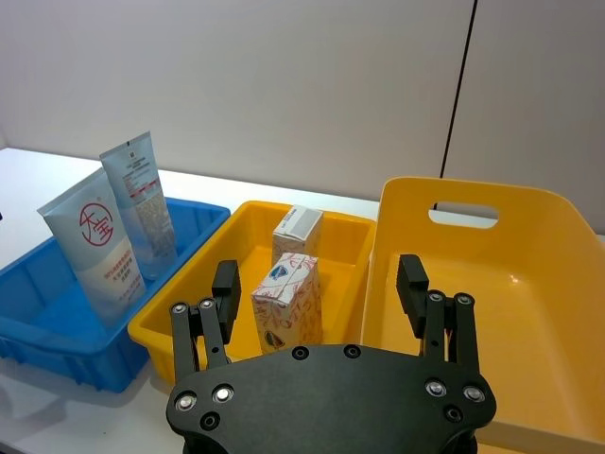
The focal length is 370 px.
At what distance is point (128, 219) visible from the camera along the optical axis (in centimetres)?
38.2

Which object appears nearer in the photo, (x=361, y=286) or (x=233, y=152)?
(x=361, y=286)

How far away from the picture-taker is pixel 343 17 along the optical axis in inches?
17.95

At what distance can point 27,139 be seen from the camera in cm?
78.0

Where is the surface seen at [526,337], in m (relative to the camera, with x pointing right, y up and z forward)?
(0.216, -0.108, 0.358)

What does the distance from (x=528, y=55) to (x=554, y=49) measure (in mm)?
24

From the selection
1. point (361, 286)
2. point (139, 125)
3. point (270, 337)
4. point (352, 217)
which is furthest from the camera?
point (139, 125)

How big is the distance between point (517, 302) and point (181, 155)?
0.581 meters

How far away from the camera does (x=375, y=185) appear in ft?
1.940

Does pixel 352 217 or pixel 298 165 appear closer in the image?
pixel 352 217

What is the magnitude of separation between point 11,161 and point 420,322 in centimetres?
89.2

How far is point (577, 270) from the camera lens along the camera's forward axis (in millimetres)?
329

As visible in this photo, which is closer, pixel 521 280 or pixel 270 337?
pixel 270 337

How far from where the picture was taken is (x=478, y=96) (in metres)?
0.455

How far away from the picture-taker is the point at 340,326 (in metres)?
0.328

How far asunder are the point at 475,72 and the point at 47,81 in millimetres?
717

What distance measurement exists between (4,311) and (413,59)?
0.537 m

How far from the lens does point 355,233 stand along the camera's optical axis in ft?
1.485

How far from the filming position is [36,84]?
68.3cm

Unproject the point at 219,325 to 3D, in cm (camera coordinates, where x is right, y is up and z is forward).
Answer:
(-3.3, -3.9, 14.7)

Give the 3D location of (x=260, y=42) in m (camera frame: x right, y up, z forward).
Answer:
(-0.061, 0.255, 0.511)

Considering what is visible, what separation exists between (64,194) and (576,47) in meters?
0.521

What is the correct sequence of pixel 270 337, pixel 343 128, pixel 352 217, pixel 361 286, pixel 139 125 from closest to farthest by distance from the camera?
1. pixel 270 337
2. pixel 361 286
3. pixel 352 217
4. pixel 343 128
5. pixel 139 125
